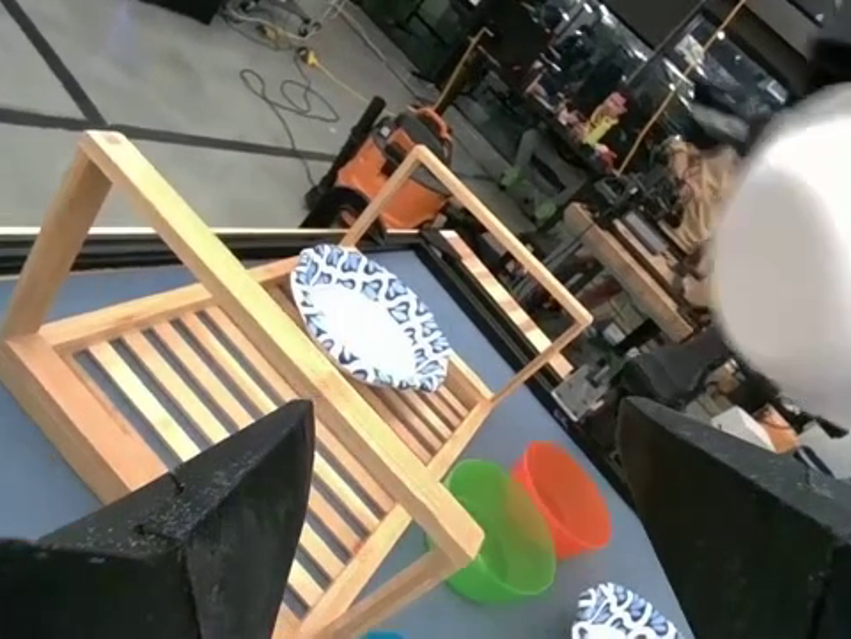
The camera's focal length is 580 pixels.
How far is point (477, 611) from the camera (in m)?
0.46
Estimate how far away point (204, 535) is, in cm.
6.2
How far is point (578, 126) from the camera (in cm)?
450.3
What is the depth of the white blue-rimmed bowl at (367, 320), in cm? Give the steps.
Actual span ~ 18.9 cm
Edges: (300, 254), (436, 389)
Span in pixels = sqrt((436 - 300)**2 + (389 - 254)**2) = 192 px
Distance from the camera = focal length * actual span / span in pixels = 580 * 18.9 / 192 = 57.1 cm
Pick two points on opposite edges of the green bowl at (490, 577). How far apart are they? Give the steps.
Actual span ~ 11.9 cm
Edges: (499, 465), (502, 601)
Span in pixels = sqrt((502 - 499)**2 + (601 - 465)**2) = 136 px
